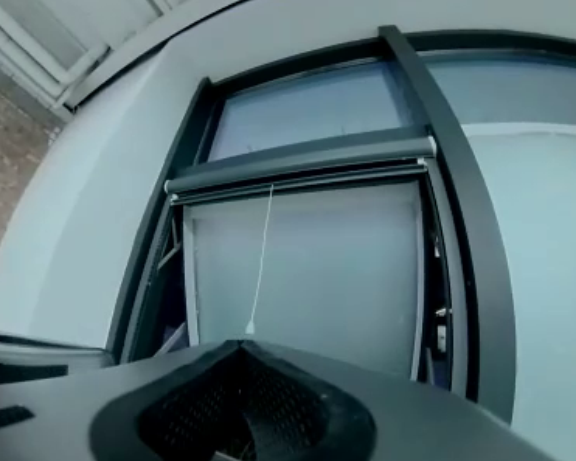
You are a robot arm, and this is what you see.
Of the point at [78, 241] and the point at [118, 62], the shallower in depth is the point at [78, 241].
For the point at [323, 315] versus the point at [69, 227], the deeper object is the point at [323, 315].
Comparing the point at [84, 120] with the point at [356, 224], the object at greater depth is the point at [84, 120].
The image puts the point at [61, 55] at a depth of 88.1 cm.
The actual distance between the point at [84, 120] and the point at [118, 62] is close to 44.1 cm.
